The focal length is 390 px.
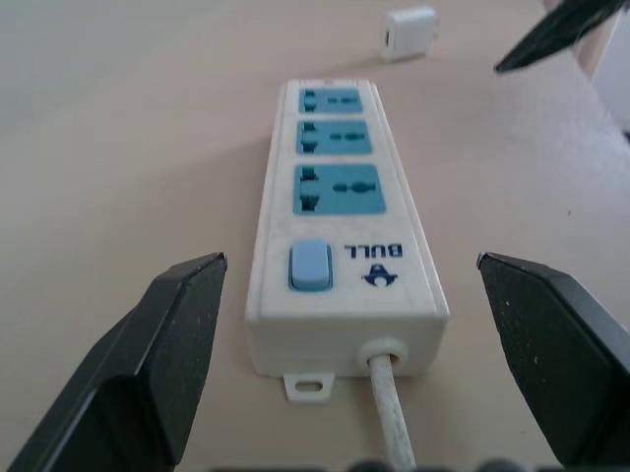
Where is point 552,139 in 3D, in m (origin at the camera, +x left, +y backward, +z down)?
(-0.156, -0.254, -0.064)

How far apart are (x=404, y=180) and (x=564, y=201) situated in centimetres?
11.0

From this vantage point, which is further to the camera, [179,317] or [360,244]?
[360,244]

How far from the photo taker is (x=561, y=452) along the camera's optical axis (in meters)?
0.070

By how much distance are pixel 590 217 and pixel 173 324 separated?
20.5 cm

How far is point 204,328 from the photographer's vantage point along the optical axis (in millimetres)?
86

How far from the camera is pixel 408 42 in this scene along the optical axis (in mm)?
351

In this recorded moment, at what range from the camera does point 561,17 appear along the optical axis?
18.3 centimetres

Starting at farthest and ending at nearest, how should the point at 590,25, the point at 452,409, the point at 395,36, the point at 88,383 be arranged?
the point at 395,36, the point at 590,25, the point at 452,409, the point at 88,383

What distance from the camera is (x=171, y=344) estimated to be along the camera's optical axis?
0.218ft

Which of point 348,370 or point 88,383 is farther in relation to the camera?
point 348,370

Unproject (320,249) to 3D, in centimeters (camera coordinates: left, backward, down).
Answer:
(-0.1, -12.0, 0.4)

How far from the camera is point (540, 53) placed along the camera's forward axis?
189 mm

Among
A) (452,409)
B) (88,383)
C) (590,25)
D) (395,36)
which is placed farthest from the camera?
(395,36)

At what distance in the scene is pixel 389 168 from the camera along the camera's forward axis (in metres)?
0.157

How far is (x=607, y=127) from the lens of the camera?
0.860 ft

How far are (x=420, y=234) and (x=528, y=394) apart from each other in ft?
0.197

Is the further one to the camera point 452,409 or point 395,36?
point 395,36

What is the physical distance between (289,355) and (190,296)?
0.170 feet

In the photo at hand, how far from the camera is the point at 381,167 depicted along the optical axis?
158 mm

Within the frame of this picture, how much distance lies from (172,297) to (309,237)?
0.200 feet

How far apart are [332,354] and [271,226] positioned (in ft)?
0.150

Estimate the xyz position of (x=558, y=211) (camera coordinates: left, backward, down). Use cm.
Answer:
(-12.4, -19.8, -1.3)
